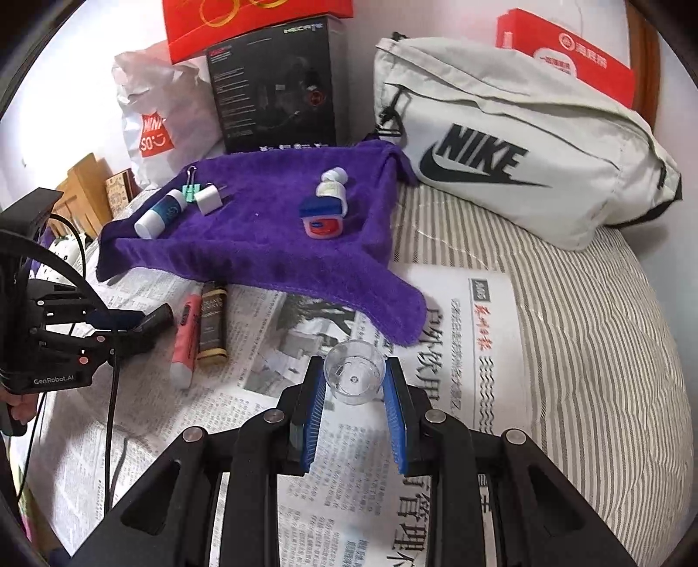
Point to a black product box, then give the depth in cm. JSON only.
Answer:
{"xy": [274, 87], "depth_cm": 29.9}

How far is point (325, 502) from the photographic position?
10.5 cm

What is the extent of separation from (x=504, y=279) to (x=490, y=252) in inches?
1.90

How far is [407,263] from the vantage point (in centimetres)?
21.6

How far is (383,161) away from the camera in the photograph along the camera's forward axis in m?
0.27

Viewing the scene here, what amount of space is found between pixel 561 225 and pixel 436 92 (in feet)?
0.63

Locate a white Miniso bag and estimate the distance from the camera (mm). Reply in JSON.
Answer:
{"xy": [161, 117], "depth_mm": 265}

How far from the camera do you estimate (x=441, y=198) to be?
0.29 metres

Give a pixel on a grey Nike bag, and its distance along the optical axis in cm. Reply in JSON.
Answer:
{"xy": [523, 144], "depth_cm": 18.3}

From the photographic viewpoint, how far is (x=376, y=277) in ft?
0.53

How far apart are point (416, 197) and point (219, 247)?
0.22 meters

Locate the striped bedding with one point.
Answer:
(588, 327)

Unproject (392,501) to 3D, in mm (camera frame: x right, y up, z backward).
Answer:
(19, -101, -104)

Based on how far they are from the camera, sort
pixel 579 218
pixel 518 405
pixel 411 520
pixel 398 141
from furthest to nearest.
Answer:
pixel 398 141, pixel 579 218, pixel 518 405, pixel 411 520

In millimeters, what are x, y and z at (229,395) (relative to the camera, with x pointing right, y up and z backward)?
(-79, -63, -149)

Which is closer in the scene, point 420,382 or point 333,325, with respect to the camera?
point 420,382

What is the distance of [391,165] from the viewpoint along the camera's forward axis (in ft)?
0.86

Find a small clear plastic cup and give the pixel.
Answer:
(356, 377)

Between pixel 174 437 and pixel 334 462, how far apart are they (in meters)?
0.10

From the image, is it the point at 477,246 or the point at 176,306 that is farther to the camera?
the point at 477,246

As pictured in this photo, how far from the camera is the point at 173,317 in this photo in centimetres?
18.8

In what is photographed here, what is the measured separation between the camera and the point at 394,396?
89 millimetres
